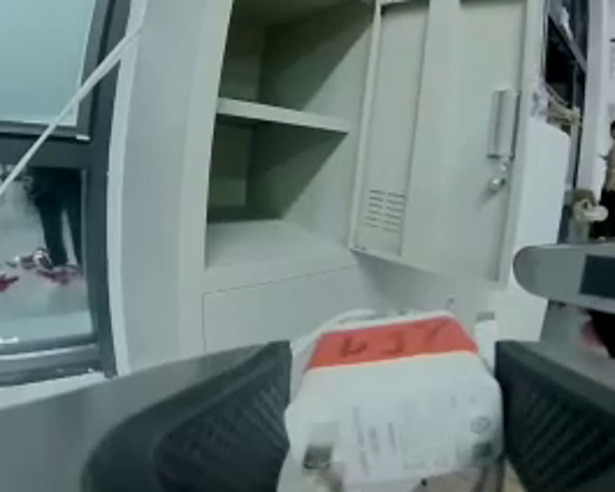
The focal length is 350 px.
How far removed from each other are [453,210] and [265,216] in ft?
1.450

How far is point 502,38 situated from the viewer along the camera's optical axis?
358 millimetres

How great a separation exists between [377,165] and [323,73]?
238 millimetres

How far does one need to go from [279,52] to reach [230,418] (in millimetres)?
820

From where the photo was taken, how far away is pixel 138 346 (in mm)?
673

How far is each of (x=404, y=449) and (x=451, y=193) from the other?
1.409 feet

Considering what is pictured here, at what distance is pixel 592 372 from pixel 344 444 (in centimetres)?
6.2

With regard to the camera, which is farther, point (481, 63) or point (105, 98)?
point (105, 98)

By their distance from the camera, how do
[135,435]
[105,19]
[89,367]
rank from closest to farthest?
[135,435], [105,19], [89,367]

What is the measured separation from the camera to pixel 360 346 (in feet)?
0.356

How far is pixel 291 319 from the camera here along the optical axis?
542mm

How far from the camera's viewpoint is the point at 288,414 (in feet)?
0.315

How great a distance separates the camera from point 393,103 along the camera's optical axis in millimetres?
497

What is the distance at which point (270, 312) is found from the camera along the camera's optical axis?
1.692ft

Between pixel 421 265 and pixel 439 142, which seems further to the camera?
pixel 421 265

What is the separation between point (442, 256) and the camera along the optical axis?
1.577ft

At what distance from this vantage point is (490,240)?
42.4cm

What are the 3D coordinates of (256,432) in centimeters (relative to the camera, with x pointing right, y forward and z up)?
(-1.4, 8.6, -4.6)

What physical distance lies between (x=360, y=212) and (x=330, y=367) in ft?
1.598

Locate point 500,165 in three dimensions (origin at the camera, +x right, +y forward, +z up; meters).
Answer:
(0.243, 0.392, 0.097)

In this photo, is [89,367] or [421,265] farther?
[89,367]

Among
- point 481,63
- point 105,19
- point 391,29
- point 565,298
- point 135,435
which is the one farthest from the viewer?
point 105,19

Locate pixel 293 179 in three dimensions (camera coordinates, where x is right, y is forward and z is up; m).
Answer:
(-0.031, 0.729, 0.136)
